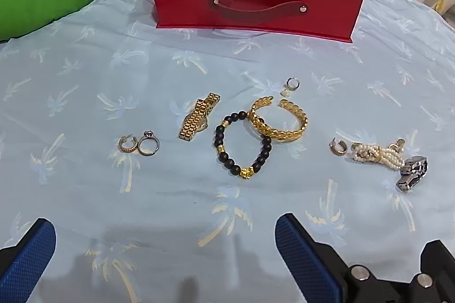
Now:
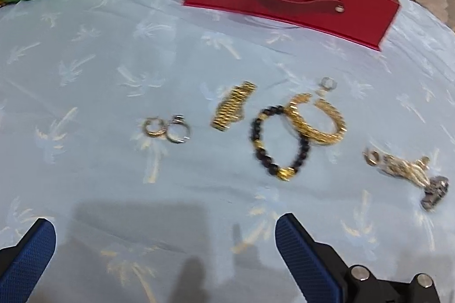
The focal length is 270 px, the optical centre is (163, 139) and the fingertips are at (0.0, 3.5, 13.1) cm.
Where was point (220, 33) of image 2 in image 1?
[189, 51]
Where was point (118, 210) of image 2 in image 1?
[100, 216]
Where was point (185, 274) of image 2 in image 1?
[158, 267]
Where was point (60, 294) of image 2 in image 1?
[52, 292]
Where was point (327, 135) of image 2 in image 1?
[288, 133]
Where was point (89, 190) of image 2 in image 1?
[76, 202]
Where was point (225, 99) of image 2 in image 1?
[190, 112]
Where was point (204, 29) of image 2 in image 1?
[174, 50]
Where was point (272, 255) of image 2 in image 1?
[234, 246]
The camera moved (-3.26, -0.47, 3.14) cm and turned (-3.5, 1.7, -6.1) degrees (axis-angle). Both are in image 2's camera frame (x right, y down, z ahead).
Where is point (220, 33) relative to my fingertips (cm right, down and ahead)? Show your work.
In image 1: (189, 51)
Lens distortion: too large to triangulate
Depth by eye ≈ 30.8 cm
Right of the camera ≈ 7.0 cm
Down from the camera ≈ -13.0 cm
Offset = (right, down, depth) - fingertips = (7.0, -13.0, 30.8) - (0.0, 3.5, 13.1) = (7.0, -16.5, 17.7) cm
Is that point where the fingertips would close? no
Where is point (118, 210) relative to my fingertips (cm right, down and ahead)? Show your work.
In image 1: (100, 216)
Lens distortion: too large to triangulate
Depth by eye ≈ 18.0 cm
Right of the camera ≈ -3.1 cm
Down from the camera ≈ 4.9 cm
Offset = (right, down, depth) - fingertips = (-3.1, 4.9, 18.0) - (0.0, 3.5, 13.1) = (-3.1, 1.4, 4.9) cm
Is that point where the fingertips would close? no
